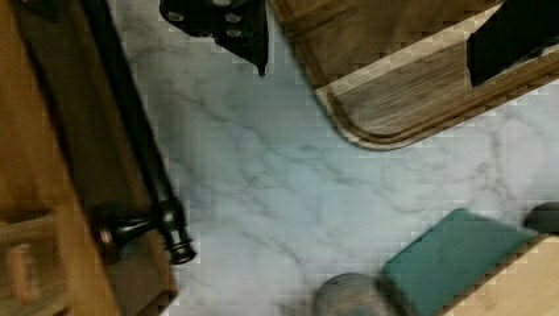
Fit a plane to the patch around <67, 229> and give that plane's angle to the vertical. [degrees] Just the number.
84
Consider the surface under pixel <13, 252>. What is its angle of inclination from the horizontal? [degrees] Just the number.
90
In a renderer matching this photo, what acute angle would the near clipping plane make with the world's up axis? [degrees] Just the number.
85
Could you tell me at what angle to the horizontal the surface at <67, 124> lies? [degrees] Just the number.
86
